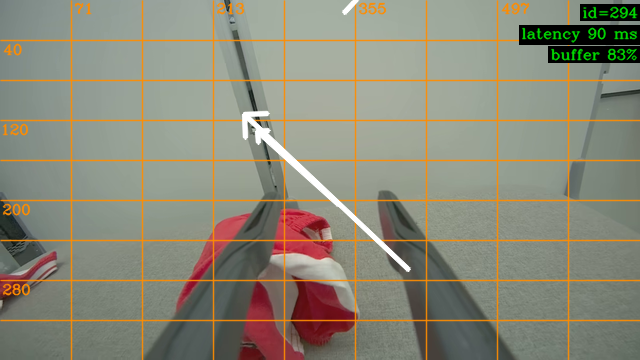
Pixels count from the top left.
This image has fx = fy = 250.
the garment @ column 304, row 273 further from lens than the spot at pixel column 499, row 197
no
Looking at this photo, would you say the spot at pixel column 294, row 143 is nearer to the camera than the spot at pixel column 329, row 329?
no
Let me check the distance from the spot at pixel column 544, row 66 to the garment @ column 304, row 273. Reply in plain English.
Estimated: 834 millimeters.
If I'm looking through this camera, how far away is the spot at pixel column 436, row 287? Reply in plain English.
Roughly 65 millimeters.
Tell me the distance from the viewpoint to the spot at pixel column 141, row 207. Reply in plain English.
836 millimeters, roughly.
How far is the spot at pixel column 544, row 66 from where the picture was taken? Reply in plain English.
I'd say 626 millimeters.
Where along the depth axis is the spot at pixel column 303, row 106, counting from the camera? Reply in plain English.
696 millimeters.
